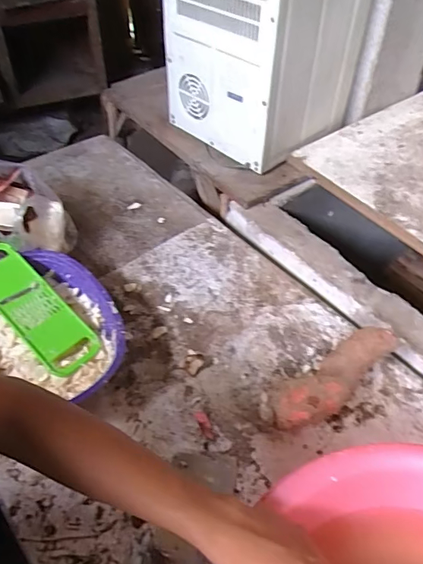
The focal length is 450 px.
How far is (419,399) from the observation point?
2.132ft

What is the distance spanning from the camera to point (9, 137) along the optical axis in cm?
197.2

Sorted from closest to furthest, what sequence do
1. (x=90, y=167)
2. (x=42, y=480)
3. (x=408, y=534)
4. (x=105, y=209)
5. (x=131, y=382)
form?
(x=408, y=534), (x=42, y=480), (x=131, y=382), (x=105, y=209), (x=90, y=167)

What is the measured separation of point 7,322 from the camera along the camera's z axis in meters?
0.684

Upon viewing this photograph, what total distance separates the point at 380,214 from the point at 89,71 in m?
1.615

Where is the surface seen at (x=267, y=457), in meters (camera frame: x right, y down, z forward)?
(0.072, 0.226, 0.598)

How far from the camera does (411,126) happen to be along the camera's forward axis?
1.045m

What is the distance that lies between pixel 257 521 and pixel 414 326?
1.485 ft

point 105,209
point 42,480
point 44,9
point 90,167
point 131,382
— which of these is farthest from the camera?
point 44,9

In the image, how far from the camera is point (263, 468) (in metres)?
0.590

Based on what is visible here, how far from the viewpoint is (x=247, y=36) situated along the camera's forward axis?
0.789 meters

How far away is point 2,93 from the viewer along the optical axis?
5.657ft

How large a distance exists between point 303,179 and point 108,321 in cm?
52.4

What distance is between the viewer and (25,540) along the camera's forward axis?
530mm

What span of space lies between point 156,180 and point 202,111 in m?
0.185

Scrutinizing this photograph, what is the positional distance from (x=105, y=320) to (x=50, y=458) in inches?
11.46

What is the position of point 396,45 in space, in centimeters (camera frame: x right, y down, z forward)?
(43.9, -56.4, 104.9)

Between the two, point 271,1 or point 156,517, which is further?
point 271,1

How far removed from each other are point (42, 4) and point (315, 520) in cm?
203.9

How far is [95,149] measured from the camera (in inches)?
42.14

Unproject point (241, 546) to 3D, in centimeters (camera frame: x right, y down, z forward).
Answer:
(2.5, 21.8, 38.5)

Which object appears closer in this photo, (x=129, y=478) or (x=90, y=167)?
(x=129, y=478)

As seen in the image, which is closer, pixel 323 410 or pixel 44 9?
pixel 323 410
